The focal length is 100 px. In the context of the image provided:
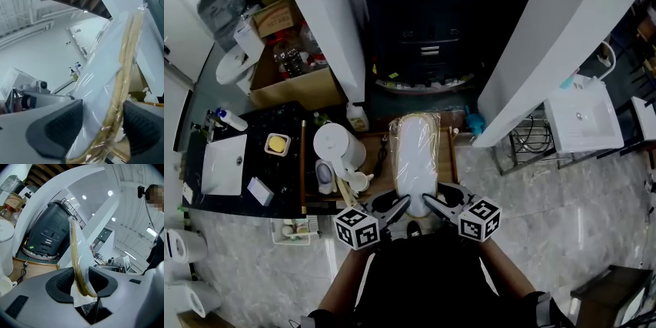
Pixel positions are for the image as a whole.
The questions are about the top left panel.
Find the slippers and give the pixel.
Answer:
[119, 68]

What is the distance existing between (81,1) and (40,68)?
2.036 m

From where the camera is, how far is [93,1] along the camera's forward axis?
1670 millimetres

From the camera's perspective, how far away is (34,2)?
146.4 cm

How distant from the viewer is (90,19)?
319.0cm

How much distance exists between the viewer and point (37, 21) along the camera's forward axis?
6.878 feet

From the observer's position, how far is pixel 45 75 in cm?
272.3

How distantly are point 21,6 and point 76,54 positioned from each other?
6.501 ft

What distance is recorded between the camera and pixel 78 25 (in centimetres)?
306.4

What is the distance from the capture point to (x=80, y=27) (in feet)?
10.127

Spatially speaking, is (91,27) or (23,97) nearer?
(23,97)

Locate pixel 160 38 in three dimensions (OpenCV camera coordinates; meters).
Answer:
(0.833, -0.436, 0.738)

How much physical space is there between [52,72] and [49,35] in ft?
3.709

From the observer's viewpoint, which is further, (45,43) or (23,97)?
(45,43)

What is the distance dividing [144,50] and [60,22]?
305.4 cm

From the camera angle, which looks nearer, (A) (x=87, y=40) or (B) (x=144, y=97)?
(B) (x=144, y=97)

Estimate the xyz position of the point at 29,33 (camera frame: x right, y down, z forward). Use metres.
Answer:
(-1.536, -1.248, 2.453)

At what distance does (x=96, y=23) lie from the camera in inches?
128.19
